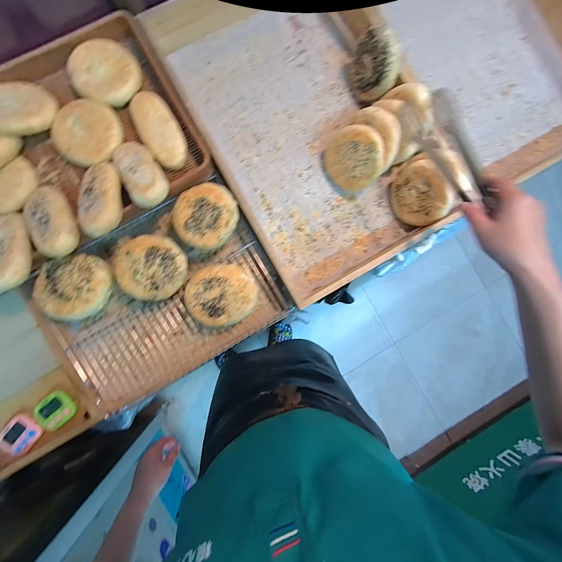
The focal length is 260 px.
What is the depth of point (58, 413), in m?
0.485
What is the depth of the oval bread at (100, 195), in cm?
42.1
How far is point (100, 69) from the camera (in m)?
0.442
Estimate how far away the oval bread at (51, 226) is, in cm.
41.7
